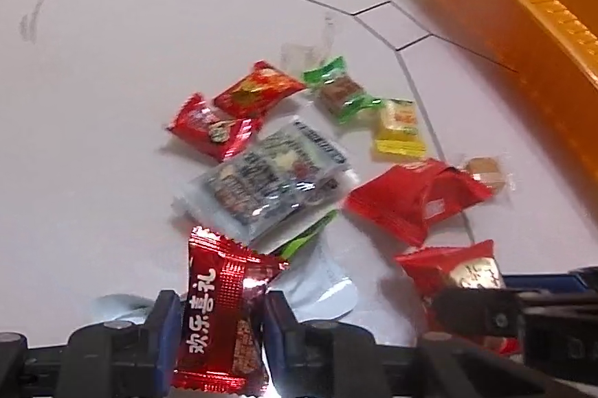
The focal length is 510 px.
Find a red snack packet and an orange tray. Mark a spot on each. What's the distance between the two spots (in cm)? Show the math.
Red snack packet: at (219, 358), depth ≈ 14.6 cm
Orange tray: at (559, 36), depth ≈ 26.7 cm
Difference in the image plane ≈ 25.9 cm
Depth difference = 26.7 - 14.6 = 12.1 cm
Distance = √(difference in the image plane² + depth difference²) = √(25.9² + 12.1²) = 28.6 cm
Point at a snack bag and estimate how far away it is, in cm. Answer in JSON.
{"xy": [215, 135], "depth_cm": 26.2}
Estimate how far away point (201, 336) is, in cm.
14.7
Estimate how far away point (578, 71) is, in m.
0.27
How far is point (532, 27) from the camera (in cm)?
29.1
